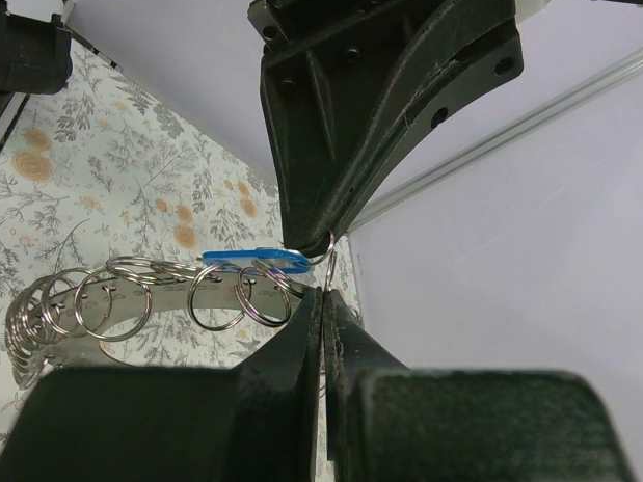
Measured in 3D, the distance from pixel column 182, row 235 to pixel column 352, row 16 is 48.8 cm.
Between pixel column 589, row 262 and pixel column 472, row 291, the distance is 21.1 cm.
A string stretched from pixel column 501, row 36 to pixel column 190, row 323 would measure 48.2 cm.
